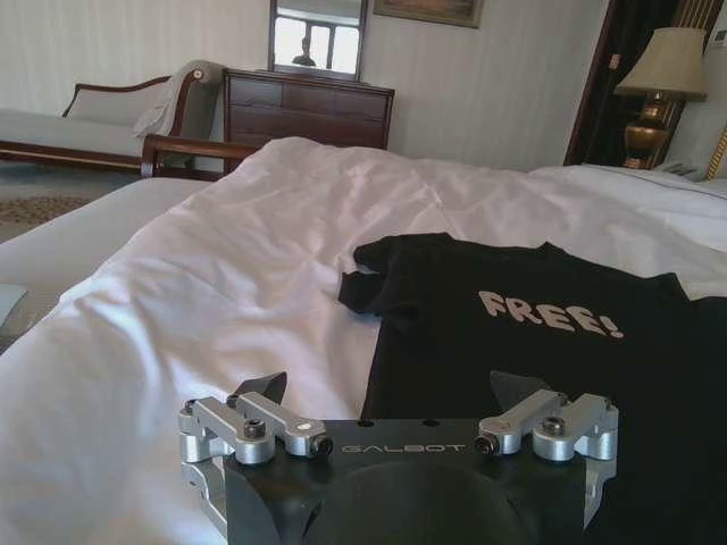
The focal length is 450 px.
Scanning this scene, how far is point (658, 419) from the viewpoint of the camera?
14.29 inches

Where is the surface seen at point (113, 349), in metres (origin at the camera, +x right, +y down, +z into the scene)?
(-0.186, 0.052, 0.328)

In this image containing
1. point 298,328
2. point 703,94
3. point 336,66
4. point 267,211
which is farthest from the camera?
point 336,66

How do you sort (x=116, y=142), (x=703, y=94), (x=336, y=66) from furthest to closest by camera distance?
1. (x=336, y=66)
2. (x=116, y=142)
3. (x=703, y=94)

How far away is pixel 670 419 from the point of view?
0.364 m

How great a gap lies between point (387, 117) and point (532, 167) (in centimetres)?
138.4

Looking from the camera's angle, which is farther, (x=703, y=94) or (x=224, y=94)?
(x=224, y=94)

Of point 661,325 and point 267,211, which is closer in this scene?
point 661,325

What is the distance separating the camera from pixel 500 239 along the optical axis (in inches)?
30.76

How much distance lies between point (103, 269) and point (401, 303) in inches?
11.39

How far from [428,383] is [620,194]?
4.175 feet

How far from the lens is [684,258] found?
815 mm

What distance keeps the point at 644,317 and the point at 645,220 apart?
0.688 m

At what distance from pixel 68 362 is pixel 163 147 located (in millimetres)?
1626

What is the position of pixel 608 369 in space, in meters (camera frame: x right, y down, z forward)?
(0.231, 0.086, 0.424)

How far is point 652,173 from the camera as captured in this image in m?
1.472

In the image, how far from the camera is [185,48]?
328.3cm

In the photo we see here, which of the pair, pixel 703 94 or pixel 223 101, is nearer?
pixel 703 94

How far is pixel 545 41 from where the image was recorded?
11.032ft

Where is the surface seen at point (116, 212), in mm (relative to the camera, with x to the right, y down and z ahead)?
(-684, -182, 1222)

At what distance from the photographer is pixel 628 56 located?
3.244 meters

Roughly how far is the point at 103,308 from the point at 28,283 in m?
0.584

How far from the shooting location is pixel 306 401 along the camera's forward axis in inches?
13.16
